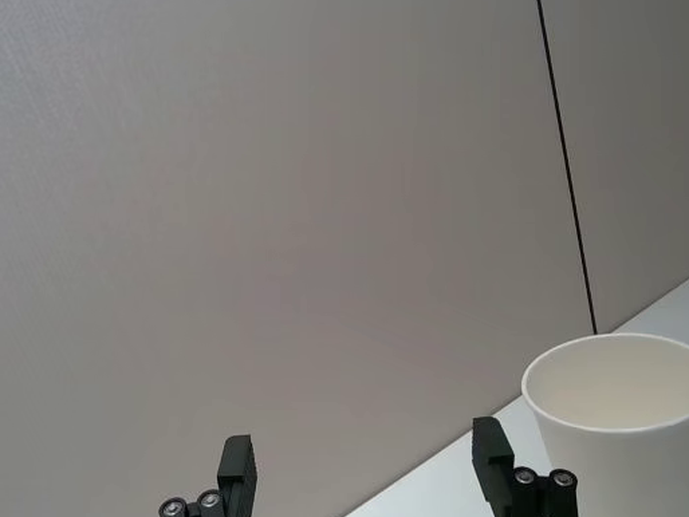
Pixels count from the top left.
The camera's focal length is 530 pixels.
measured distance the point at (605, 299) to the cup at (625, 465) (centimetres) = 30.6
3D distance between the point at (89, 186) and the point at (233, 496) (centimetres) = 20.4
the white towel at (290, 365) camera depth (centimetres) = Not in this picture
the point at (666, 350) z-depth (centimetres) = 27.7
